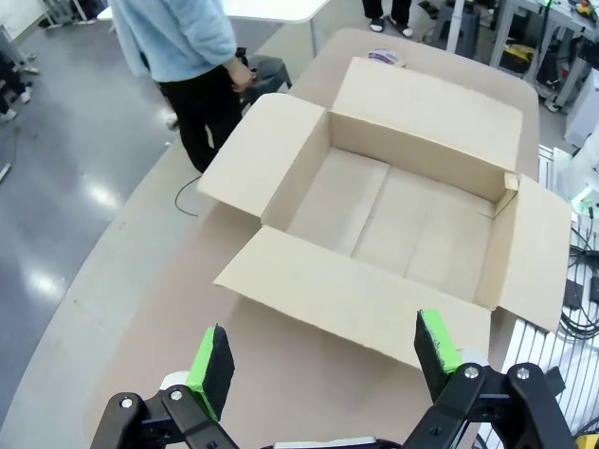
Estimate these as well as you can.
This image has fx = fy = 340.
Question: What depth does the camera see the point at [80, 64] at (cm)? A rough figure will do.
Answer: approx. 267 cm

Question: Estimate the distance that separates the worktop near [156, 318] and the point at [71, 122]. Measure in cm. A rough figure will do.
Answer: approx. 249 cm

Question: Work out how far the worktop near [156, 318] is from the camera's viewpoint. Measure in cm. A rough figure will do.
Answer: approx. 54 cm

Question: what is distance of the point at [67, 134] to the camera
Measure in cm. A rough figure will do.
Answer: approx. 215 cm

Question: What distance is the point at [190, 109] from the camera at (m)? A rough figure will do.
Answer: approx. 1.22 m

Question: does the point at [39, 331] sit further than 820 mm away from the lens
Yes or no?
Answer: yes

